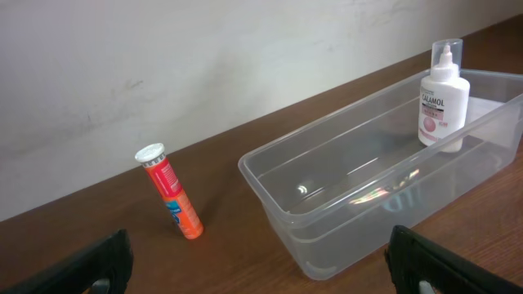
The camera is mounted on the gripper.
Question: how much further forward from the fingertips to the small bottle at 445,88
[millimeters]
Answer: Roughly 253 millimeters ahead of the tips.

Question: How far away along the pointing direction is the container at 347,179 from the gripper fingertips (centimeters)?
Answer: 24.2 centimeters from the fingertips.

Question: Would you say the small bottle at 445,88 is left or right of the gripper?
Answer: Right.

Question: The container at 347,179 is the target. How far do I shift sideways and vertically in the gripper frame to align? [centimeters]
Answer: Move the gripper 11.9 centimeters to the right and 13.0 centimeters down.

